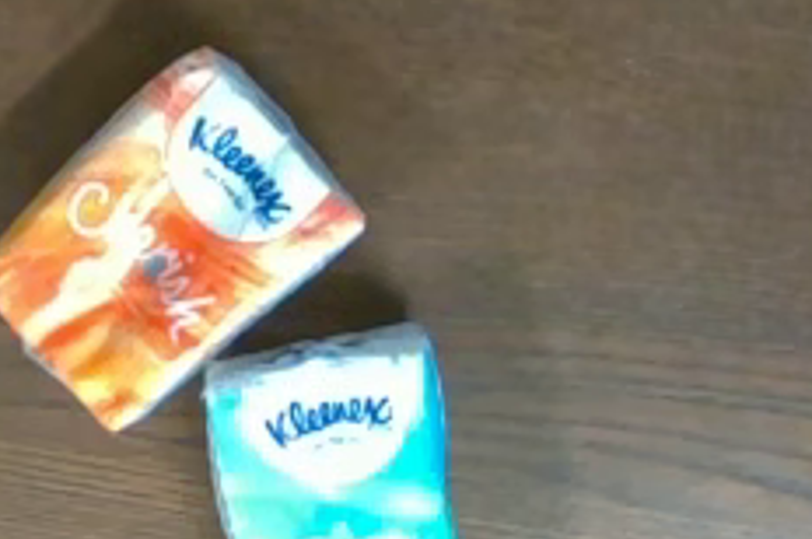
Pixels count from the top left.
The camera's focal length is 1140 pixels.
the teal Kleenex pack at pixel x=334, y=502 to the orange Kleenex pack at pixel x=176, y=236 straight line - 6.9cm
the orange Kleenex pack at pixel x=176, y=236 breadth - 5.3cm
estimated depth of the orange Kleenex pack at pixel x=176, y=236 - 25.2cm
